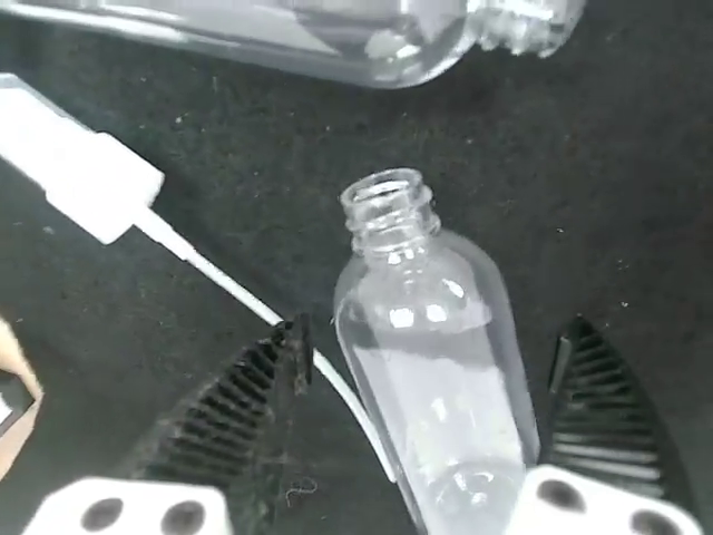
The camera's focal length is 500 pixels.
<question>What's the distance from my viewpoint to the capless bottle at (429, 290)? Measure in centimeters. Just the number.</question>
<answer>12.2</answer>
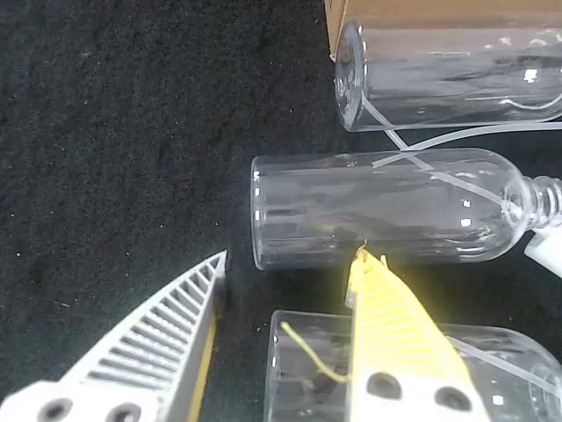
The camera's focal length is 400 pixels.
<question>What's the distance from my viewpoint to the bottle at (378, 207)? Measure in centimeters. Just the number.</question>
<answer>14.1</answer>
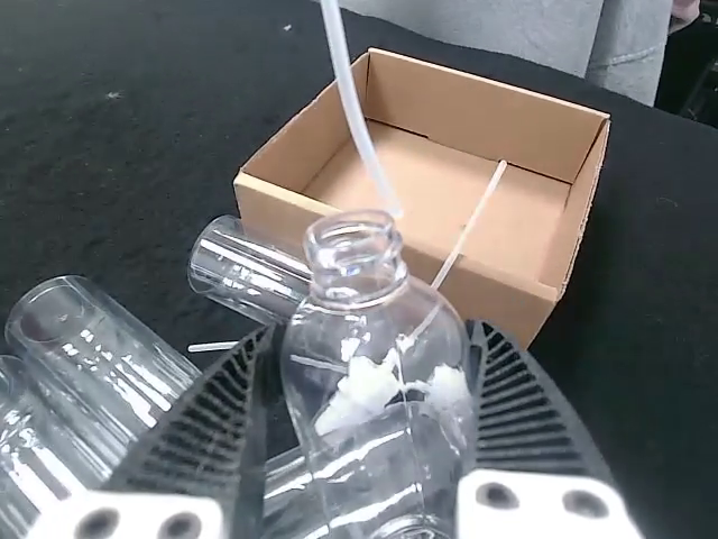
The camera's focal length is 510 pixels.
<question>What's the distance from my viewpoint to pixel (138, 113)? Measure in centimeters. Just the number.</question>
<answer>36.9</answer>
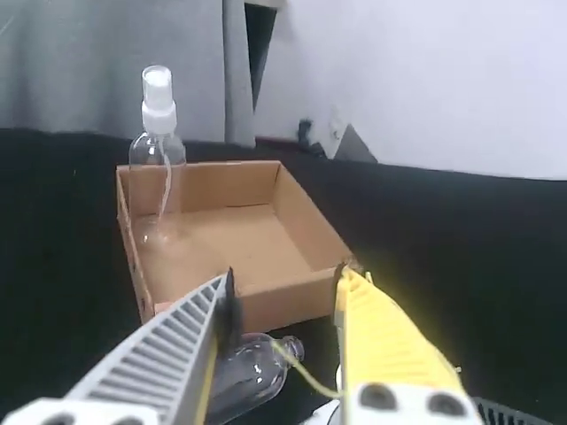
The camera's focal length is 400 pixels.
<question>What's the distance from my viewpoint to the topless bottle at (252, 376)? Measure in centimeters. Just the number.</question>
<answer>25.2</answer>
